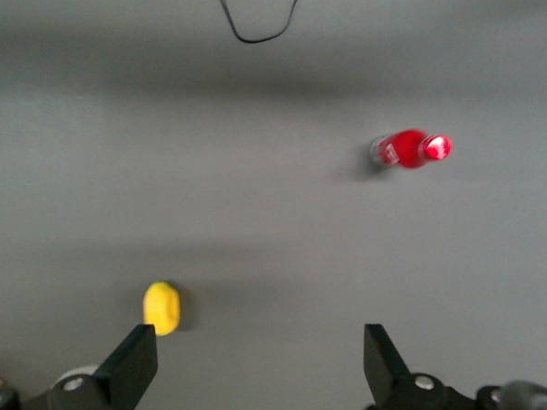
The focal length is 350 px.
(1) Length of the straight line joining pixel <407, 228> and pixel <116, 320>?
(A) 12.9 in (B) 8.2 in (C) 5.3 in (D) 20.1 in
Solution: (D)
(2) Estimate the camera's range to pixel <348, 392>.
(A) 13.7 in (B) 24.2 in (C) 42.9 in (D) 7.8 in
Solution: (B)
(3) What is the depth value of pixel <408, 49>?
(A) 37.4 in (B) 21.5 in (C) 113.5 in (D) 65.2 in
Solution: (B)
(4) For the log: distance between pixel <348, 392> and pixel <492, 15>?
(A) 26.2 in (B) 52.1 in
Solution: (A)
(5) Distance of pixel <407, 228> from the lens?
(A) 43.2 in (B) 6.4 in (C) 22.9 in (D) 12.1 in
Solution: (C)
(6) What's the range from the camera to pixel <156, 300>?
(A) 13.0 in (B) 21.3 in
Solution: (B)
